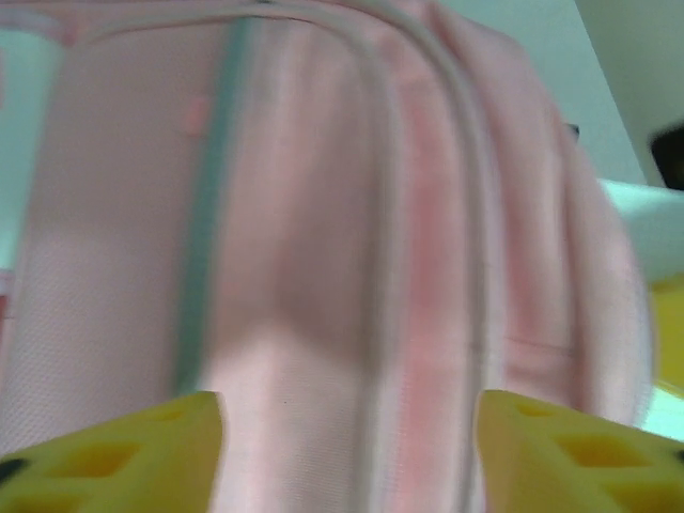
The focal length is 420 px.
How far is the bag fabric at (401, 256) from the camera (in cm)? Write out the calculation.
Actual size: about 18.9 cm
Opposite edges: (21, 256), (633, 256)
Size in pixels = 633 - 21 = 612 px
Depth = focal length * actual size / size in pixels = 420 * 18.9 / 612 = 13.0 cm
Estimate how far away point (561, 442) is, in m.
0.069
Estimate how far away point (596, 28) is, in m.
0.579
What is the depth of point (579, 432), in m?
0.071
